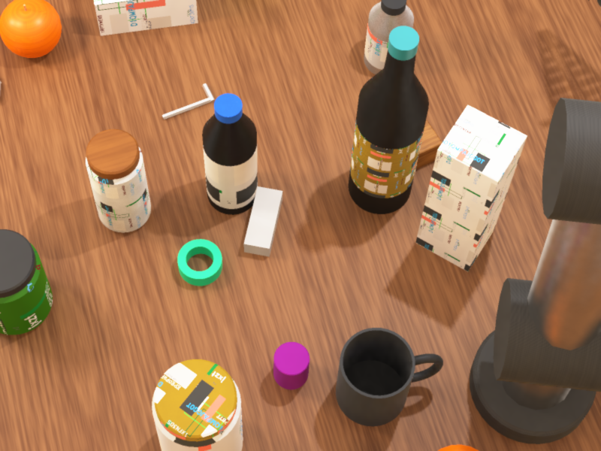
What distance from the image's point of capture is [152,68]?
157.9 centimetres

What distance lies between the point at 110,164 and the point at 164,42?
30.0 cm

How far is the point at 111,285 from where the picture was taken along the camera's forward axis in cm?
143.9

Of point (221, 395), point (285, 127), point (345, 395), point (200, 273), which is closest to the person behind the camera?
point (221, 395)

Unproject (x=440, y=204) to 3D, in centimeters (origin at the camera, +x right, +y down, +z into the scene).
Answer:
(15.3, -2.3, 136.9)

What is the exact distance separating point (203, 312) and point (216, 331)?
0.093 feet

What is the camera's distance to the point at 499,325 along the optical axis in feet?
4.22

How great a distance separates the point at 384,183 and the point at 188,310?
0.27 meters

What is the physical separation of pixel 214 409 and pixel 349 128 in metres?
0.47

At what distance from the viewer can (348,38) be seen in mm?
1608

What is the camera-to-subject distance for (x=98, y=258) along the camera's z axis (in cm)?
145.4

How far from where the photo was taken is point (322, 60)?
159.1cm

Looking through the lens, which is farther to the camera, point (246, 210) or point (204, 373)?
point (246, 210)

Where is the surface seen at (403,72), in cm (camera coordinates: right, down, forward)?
(10.5, -15.5, 126.8)

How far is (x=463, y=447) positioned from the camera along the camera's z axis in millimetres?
1297

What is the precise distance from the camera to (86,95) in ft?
5.11

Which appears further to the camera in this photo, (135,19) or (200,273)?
(135,19)
